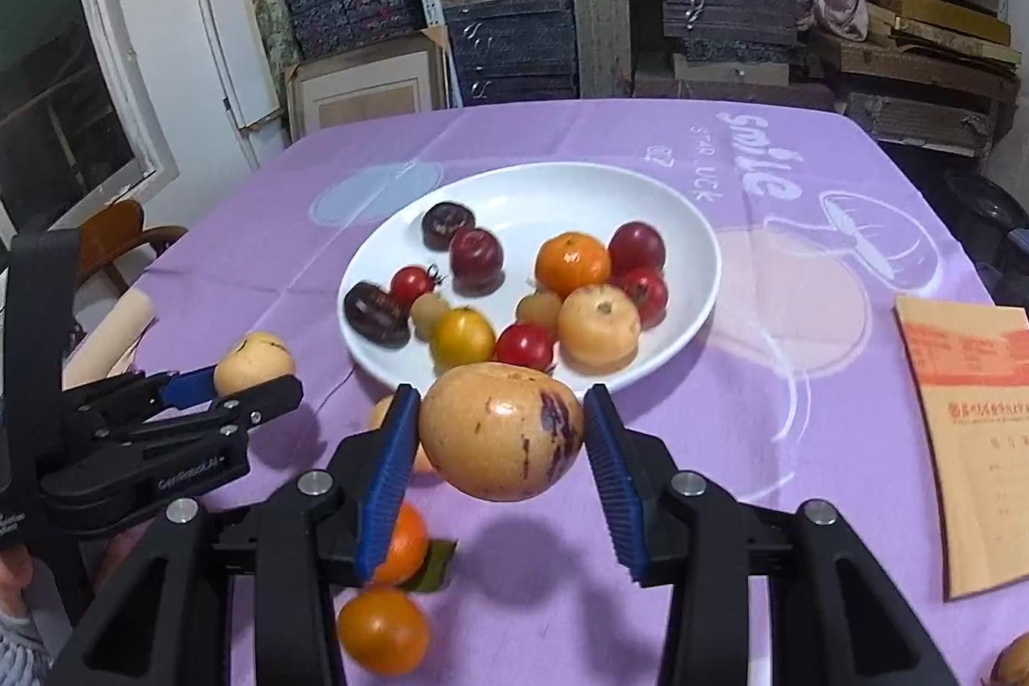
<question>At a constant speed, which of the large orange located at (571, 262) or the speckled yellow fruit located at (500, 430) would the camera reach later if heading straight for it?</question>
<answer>The large orange</answer>
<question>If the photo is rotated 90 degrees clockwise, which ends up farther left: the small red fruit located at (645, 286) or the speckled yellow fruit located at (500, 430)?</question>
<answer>The speckled yellow fruit</answer>
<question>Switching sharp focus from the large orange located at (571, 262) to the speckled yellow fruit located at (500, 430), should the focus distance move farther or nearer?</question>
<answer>Nearer</answer>
